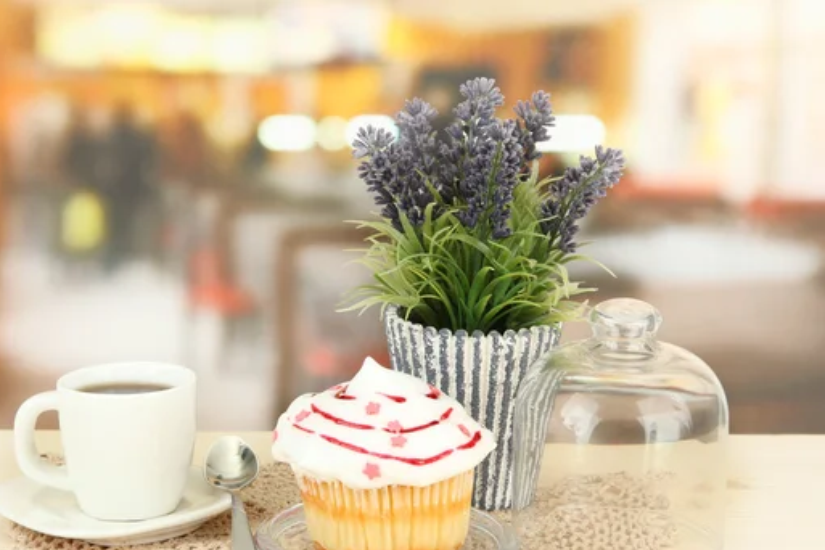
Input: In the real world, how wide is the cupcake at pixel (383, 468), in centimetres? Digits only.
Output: 9.2
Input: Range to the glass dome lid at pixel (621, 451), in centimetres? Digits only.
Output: 81.3
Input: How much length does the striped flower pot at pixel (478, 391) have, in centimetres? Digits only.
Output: 11.1
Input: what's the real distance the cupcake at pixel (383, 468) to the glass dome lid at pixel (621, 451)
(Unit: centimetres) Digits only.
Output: 13.4
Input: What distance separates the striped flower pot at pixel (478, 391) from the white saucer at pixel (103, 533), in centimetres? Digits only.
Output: 18.8
